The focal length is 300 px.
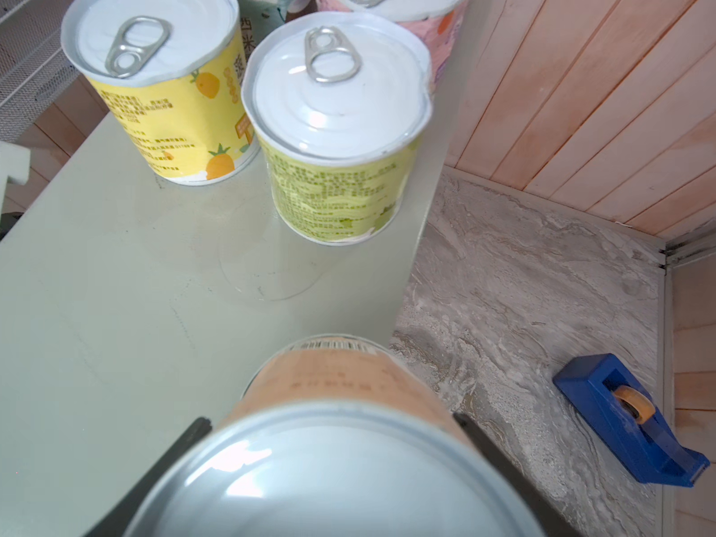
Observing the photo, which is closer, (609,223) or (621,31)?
(621,31)

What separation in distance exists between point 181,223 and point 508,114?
55.7 cm

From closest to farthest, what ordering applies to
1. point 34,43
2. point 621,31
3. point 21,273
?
point 21,273, point 621,31, point 34,43

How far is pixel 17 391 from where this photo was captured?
119 millimetres

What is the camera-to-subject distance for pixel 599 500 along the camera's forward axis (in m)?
0.452

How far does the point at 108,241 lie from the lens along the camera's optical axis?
0.146 meters

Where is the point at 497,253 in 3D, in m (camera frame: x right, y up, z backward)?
(0.244, 0.026, -0.569)

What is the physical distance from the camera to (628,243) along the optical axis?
0.601 metres

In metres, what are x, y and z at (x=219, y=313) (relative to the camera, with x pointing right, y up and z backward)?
(-0.068, -0.021, -0.140)

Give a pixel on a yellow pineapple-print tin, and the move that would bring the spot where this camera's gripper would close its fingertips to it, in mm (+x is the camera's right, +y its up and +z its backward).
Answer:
[167, 102], offset (-68, 115, -22)

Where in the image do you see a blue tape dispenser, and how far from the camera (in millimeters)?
[628, 419], 427 millimeters

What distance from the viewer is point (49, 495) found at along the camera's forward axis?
0.108 m

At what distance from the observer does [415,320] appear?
50.9cm

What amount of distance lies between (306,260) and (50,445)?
134 millimetres

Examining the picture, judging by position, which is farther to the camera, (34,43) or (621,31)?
(34,43)

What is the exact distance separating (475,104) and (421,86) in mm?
493

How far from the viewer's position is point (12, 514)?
0.344ft

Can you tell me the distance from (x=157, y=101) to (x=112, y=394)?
12.1 centimetres

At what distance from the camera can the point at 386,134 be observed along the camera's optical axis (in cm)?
10.8

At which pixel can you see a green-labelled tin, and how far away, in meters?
[334,153], 0.105 meters
